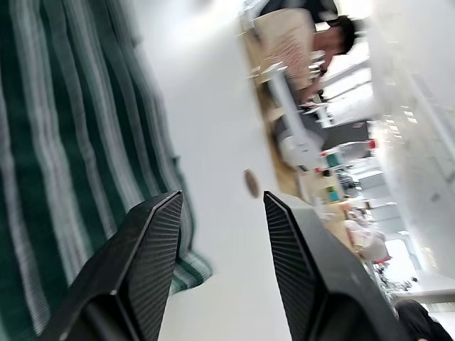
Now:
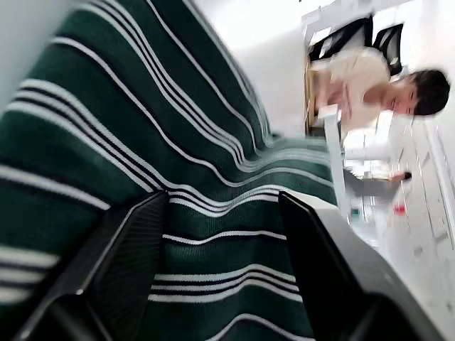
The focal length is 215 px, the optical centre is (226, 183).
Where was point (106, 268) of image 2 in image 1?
on the gripper
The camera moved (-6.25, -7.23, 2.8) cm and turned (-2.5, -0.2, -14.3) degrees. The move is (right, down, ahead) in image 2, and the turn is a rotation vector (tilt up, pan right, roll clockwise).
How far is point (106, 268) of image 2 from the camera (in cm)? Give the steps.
Match in image 1: it moves with the camera, so can't triangulate
Estimated depth: about 5.7 cm
